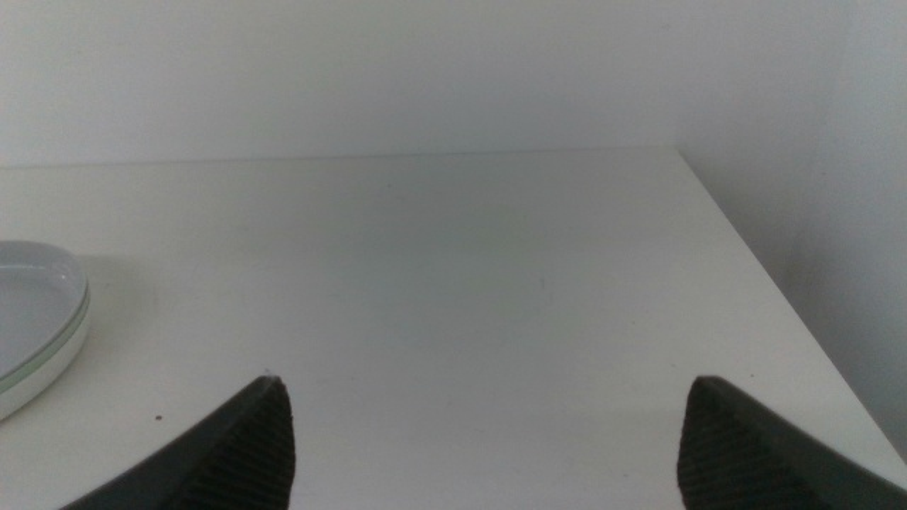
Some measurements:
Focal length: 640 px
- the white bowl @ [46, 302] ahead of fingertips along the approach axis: 28.7 cm.
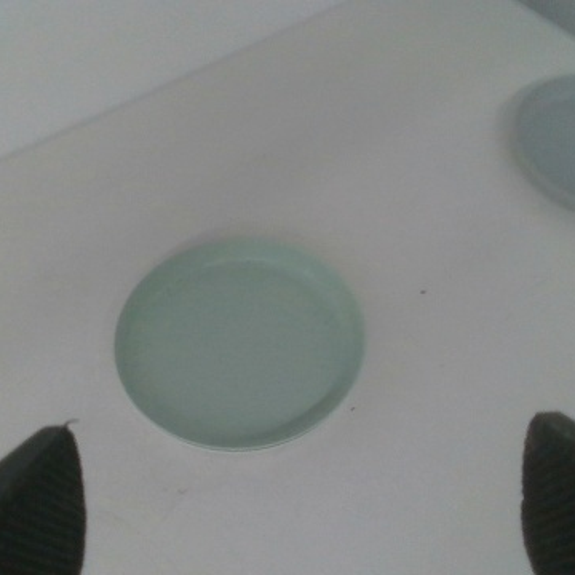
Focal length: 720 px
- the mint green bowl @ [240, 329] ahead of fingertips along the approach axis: 40.3 cm.
